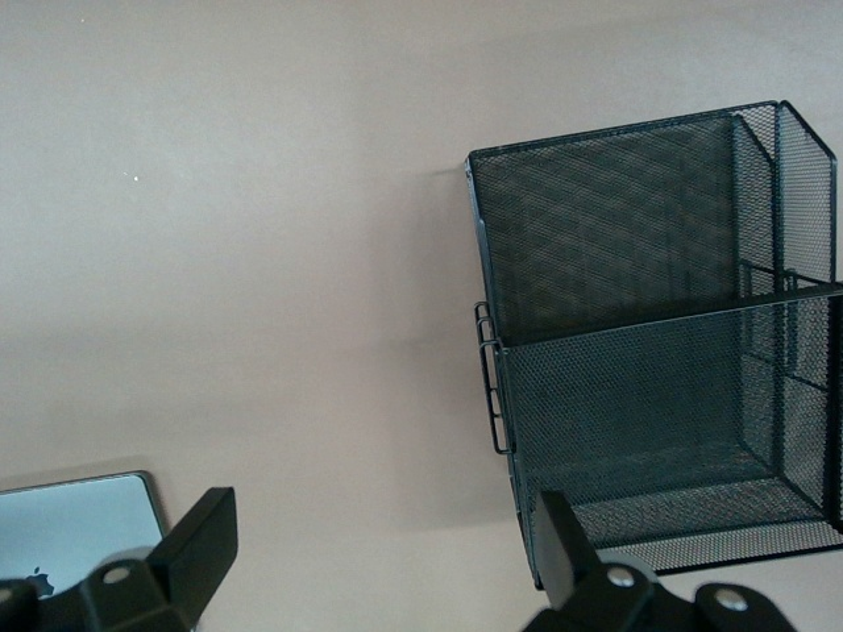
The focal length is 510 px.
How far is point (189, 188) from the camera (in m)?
0.473
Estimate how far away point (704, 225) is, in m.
0.473
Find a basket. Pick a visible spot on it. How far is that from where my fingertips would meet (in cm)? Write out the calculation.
Where the fingertips would meet: pixel (391, 503), depth ≈ 16.4 cm
Basket: pixel (632, 395), depth ≈ 50.7 cm
Forward = object depth − fingertip depth = 50.7 − 16.4 = 34.3 cm
Right of the fingertips ≈ 21.8 cm
Down from the fingertips ≈ 1.8 cm
Straight-line distance = √(forward² + right² + down²) = √(34.3² + 21.8² + 1.8²) = 40.7 cm
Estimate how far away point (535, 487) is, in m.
0.528
